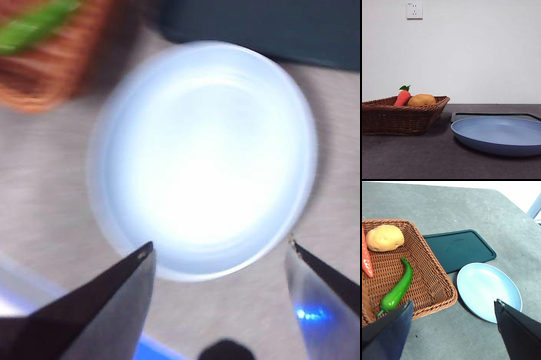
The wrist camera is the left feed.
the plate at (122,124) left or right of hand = Left.
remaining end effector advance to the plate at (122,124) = 0.236 m.
